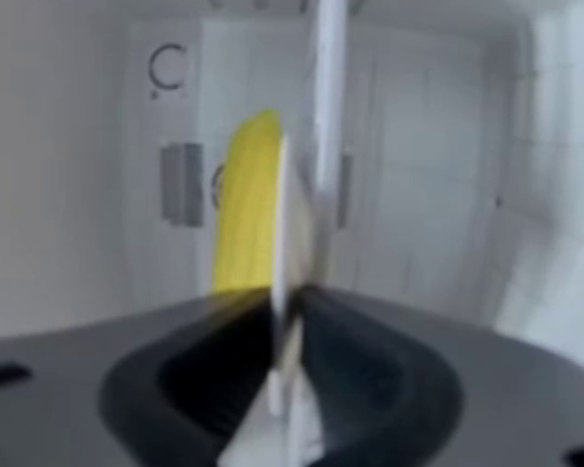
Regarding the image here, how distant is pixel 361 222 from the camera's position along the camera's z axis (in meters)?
0.28

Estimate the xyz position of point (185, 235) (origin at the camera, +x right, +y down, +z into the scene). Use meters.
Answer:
(-0.110, 0.005, 0.282)

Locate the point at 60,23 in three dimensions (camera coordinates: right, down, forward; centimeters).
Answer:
(-16.0, -13.1, 11.8)

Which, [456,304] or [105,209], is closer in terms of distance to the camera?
[105,209]

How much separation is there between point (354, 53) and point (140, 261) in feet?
1.00

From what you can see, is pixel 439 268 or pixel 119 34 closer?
pixel 119 34

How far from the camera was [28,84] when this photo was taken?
0.376 ft

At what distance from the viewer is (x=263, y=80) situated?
8.97 inches

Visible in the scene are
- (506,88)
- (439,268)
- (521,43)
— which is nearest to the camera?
(521,43)

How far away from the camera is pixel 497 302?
0.25 metres

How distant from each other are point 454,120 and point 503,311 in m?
0.20

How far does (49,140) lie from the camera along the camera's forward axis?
0.15 meters

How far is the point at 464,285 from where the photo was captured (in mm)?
310

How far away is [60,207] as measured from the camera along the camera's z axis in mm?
170

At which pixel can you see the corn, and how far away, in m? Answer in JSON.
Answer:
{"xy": [244, 207], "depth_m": 0.136}

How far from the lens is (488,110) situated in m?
0.23

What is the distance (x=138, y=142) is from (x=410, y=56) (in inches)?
11.12

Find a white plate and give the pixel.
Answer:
[324, 58]

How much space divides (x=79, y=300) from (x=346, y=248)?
0.810ft
